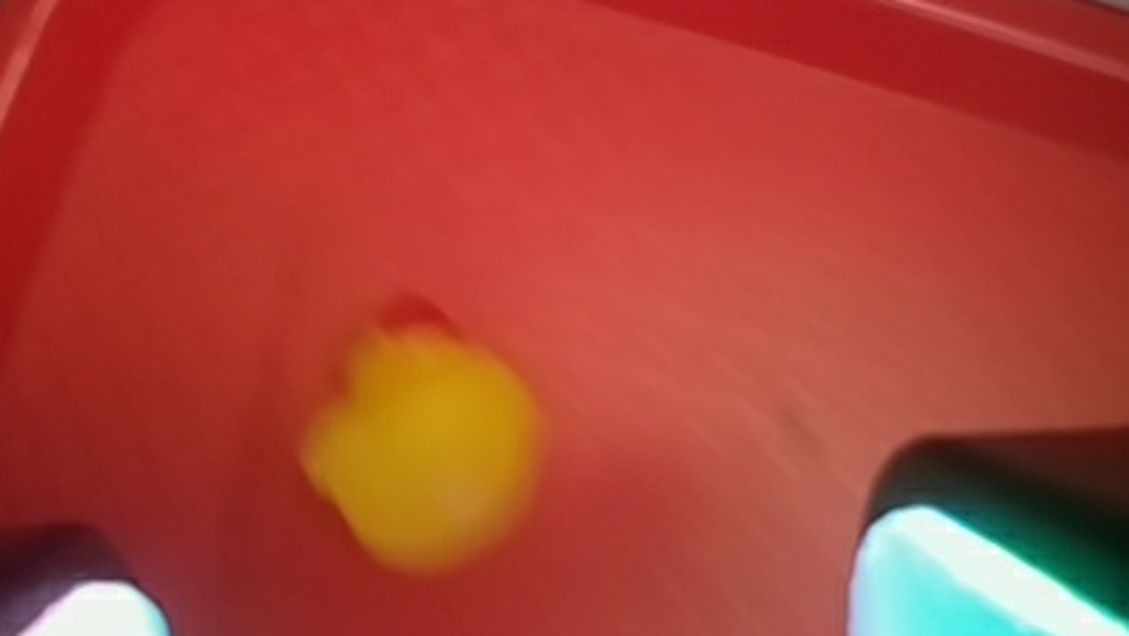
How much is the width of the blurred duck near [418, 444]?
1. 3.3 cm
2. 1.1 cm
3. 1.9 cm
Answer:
1. 3.3 cm
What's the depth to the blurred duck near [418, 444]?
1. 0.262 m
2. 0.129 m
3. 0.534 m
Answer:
2. 0.129 m
